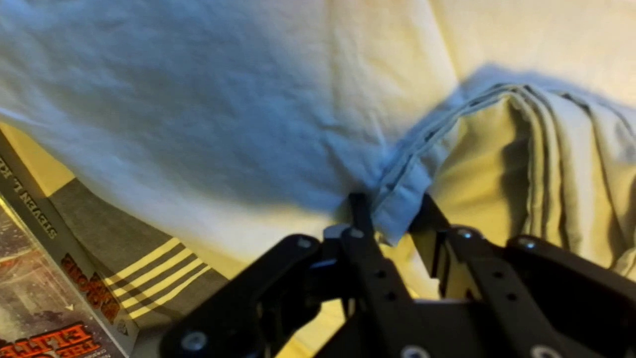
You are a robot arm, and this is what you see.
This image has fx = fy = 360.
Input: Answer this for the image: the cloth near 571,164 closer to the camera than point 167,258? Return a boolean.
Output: True
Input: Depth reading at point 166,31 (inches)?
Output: Around 5.2 inches.
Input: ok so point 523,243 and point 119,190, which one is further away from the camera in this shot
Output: Point 119,190.
